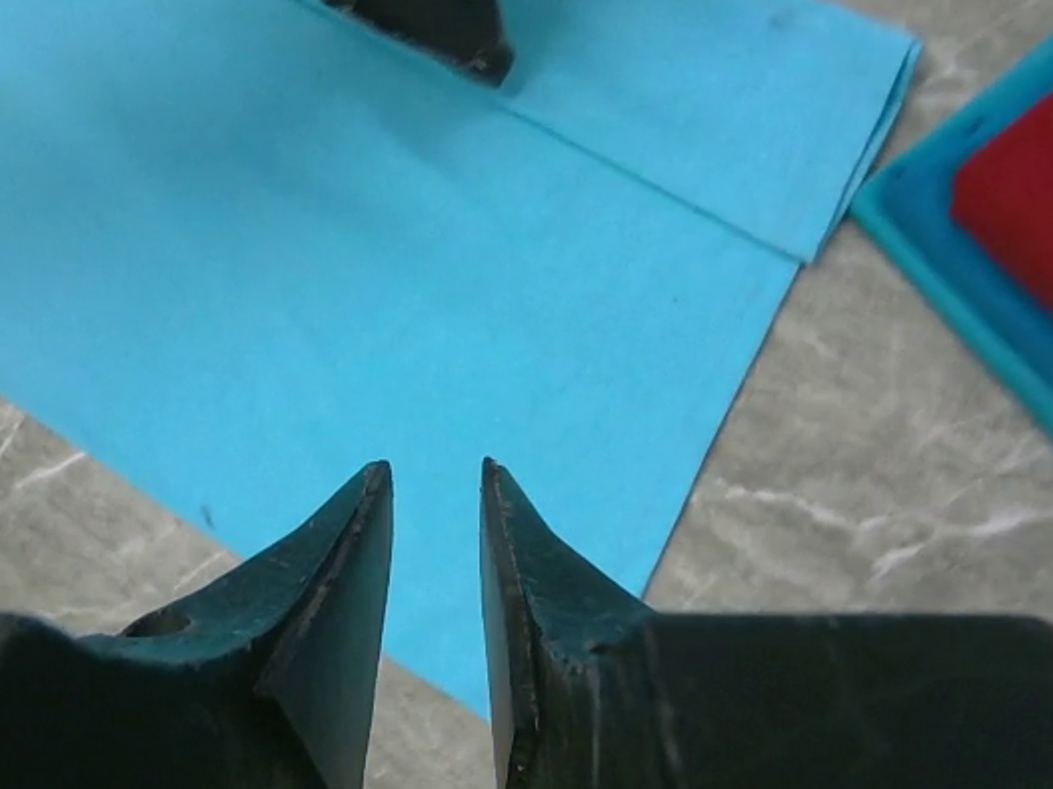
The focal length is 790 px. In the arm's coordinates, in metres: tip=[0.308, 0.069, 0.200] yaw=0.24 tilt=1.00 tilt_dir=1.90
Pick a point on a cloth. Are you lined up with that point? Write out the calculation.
Cloth: at (256, 250)
Where the gripper would land if lowered straight down: (514, 482)
Offset right in the image ≈ -0.116 m
Offset up in the image ≈ 0.106 m
Image right, in the arm's axes = (cos(yaw), sin(yaw)) = (cos(0.24), sin(0.24)) = (0.971, 0.238)
Image up, in the arm's axes = (-sin(yaw), cos(yaw)) = (-0.238, 0.971)
Move = offset right × image right + offset up × image up = -0.116 × (0.971, 0.238) + 0.106 × (-0.238, 0.971) = (-0.138, 0.075) m
Goal = tip + move = (0.308, 0.069) + (-0.138, 0.075) = (0.170, 0.144) m
Length of the move = √((-0.138)² + 0.075²) = 0.157 m
Lined up (within 0.02 m)? 0.157 ≥ 0.02, so no
